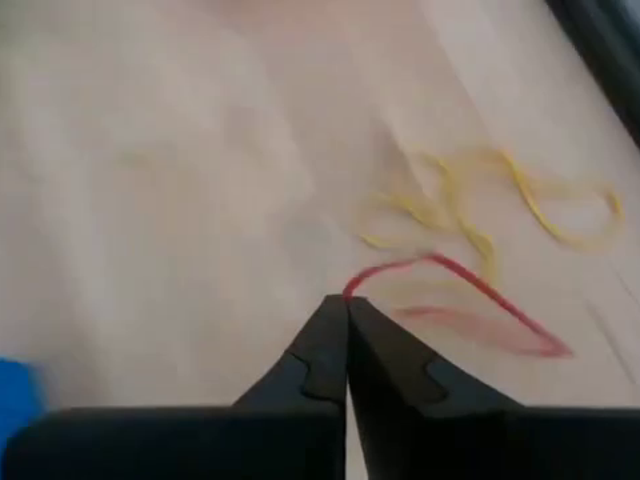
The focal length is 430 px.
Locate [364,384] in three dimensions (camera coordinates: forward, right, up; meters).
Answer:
(0.084, 0.009, -0.028)

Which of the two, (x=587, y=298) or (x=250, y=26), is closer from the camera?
(x=587, y=298)

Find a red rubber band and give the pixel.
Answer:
[466,306]

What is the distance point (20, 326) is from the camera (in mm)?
213

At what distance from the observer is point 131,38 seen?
24.2cm

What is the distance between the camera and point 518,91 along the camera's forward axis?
23.0 centimetres

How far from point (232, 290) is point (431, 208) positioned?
107 mm

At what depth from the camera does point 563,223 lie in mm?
216

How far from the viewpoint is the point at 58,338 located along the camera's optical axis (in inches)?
8.32

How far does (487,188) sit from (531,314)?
0.064 m

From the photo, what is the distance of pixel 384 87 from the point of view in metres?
0.232

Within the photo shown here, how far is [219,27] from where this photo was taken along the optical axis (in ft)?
0.793

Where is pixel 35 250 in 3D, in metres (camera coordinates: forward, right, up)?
(0.220, -0.149, -0.005)

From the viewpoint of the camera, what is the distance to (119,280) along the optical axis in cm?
21.6

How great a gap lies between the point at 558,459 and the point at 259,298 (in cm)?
18.4

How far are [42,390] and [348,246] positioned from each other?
0.548ft

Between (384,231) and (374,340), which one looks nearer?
(374,340)
